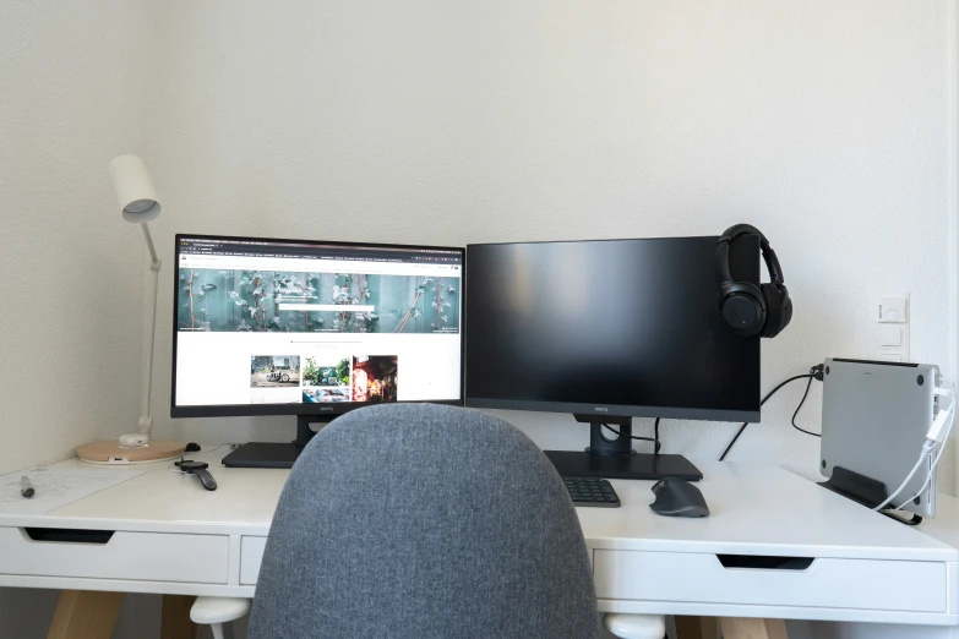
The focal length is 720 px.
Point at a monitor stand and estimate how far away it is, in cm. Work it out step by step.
Location: (619, 457)
Opposite edges: (545, 451), (702, 474)
Apparent span = √((702 - 545)² + (474 - 451)²) = 159 px
True span ≈ 30.0 cm
Distance = focal length · true span / apparent span = 720 · 30.0 / 159 = 135.8 cm
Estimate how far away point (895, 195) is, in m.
1.504
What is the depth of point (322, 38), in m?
1.609
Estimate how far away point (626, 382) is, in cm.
136.9
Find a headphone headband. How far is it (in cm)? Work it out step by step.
Location: (751, 296)
Opposite edges: (731, 227), (766, 337)
Apparent span = √((766 - 731)² + (337 - 227)²) = 115 px
True span ≈ 19.8 cm
Distance = focal length · true span / apparent span = 720 · 19.8 / 115 = 124.0 cm
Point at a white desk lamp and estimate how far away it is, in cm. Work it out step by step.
Location: (141, 214)
Opposite edges: (136, 462), (139, 158)
Apparent span = √((139 - 136)² + (462 - 158)²) = 304 px
True span ≈ 56.9 cm
Distance = focal length · true span / apparent span = 720 · 56.9 / 304 = 134.8 cm
